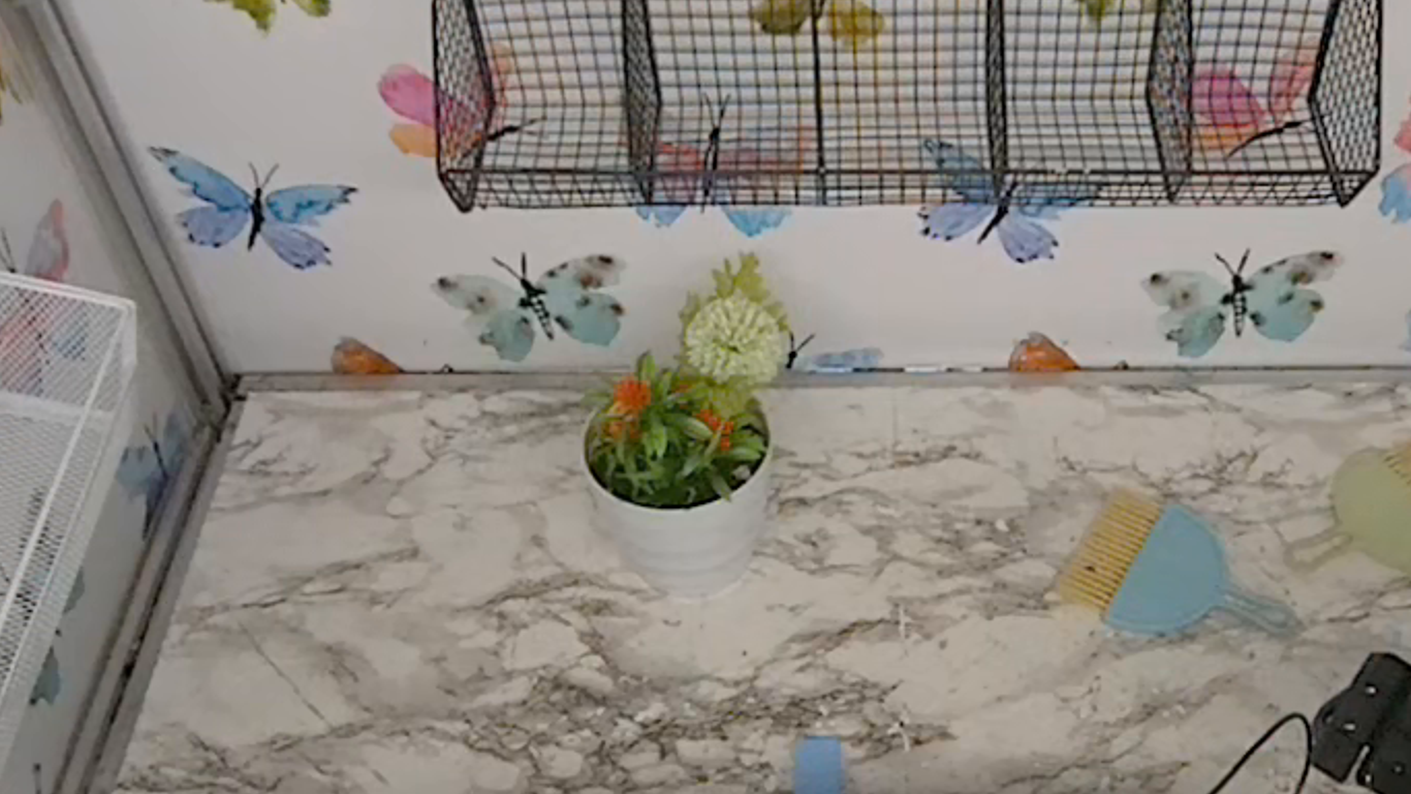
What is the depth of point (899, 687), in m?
1.054
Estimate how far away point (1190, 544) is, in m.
1.128
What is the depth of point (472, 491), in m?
1.169
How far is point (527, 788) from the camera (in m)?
1.006
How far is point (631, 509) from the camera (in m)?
1.009
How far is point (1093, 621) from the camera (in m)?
1.090
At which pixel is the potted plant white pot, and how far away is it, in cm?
(678, 453), 97.6 cm
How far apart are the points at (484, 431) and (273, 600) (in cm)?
20.6
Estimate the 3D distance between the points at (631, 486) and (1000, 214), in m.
0.364
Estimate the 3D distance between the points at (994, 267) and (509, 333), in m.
0.390
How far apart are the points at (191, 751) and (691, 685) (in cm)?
32.9
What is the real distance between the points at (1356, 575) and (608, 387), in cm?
54.6
